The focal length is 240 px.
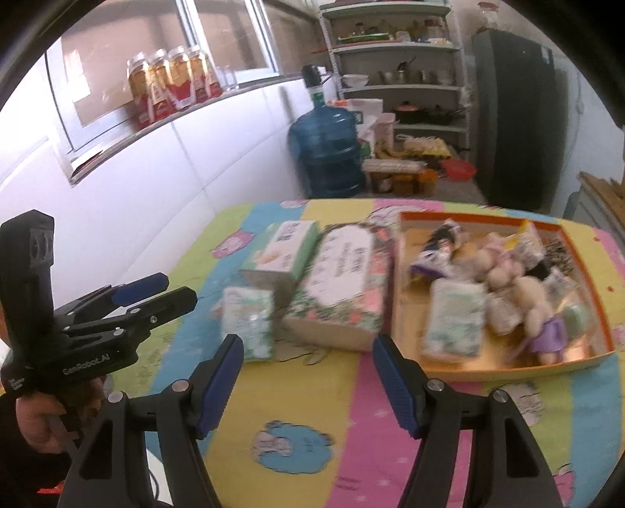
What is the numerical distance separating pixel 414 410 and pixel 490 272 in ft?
0.68

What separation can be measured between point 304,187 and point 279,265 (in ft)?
2.89

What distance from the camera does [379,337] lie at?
108mm

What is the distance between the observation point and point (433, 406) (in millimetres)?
64

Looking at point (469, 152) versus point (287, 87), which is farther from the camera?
point (469, 152)

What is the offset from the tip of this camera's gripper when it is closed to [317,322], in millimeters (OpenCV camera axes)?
(6, 6, 74)

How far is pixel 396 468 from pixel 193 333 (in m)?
0.30

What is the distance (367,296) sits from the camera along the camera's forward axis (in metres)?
0.21

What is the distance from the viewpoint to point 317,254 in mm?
260

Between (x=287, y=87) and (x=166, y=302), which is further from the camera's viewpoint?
(x=287, y=87)

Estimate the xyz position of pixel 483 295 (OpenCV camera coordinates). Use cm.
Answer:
(16.1, 2.1, 17.9)

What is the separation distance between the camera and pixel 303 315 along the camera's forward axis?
0.21 m

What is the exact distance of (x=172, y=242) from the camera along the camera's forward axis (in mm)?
450

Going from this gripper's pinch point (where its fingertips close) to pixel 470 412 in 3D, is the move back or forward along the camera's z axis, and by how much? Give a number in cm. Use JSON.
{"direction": "back", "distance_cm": 7.0}

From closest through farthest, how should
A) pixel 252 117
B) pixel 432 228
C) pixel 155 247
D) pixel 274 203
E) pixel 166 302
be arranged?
pixel 166 302 < pixel 432 228 < pixel 155 247 < pixel 274 203 < pixel 252 117

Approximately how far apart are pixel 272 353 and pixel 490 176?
2054 millimetres

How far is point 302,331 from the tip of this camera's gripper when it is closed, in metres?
0.10

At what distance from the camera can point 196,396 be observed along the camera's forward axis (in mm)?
69

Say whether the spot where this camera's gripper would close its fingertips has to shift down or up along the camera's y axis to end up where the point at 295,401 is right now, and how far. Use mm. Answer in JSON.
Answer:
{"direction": "down", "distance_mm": 88}

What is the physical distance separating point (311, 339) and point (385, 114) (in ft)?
4.79

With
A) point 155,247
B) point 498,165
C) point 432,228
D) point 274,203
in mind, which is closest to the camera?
point 432,228

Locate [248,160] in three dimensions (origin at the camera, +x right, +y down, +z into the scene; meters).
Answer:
(-0.187, -0.343, 0.659)

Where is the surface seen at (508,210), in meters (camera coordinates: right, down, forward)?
(0.366, -0.115, 0.316)

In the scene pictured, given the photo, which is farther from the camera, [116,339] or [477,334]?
[477,334]

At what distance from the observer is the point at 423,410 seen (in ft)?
0.21

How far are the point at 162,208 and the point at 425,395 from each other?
516 millimetres

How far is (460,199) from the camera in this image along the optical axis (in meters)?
0.82
